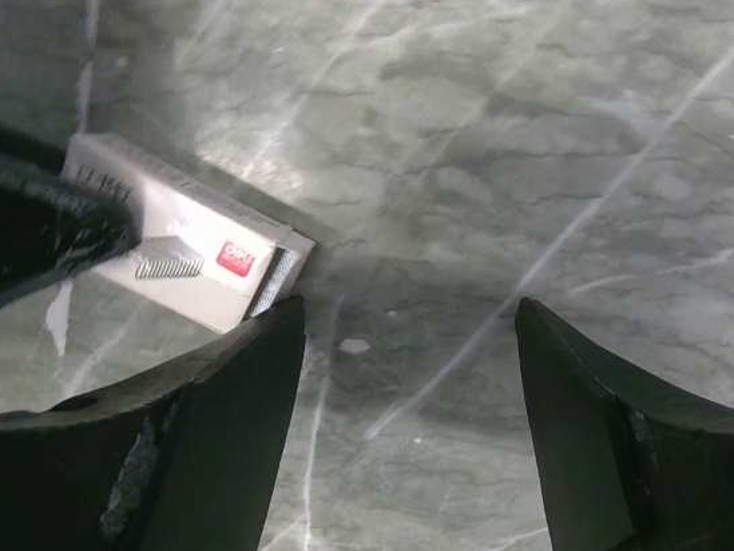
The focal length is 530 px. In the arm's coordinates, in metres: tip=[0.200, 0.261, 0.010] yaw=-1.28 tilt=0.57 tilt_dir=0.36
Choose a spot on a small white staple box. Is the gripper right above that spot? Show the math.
Small white staple box: pixel (214, 261)
Spot straight below the gripper: (410, 308)
Error right in the image ≈ -0.046 m
Error up in the image ≈ 0.020 m
Image right, in the arm's axes = (cos(yaw), sin(yaw)) = (cos(-1.28), sin(-1.28)) = (0.287, -0.958)
Image up, in the arm's axes = (-sin(yaw), cos(yaw)) = (0.958, 0.287)
Move = error right * image right + error up * image up = -0.046 * (0.287, -0.958) + 0.020 * (0.958, 0.287) = (0.006, 0.050) m
Goal = tip + move = (0.200, 0.261) + (0.006, 0.050) = (0.206, 0.311) m
Distance to move = sqrt(0.006^2 + 0.050^2) = 0.050 m
Lined up (within 0.02 m)? 0.050 >= 0.02, so no
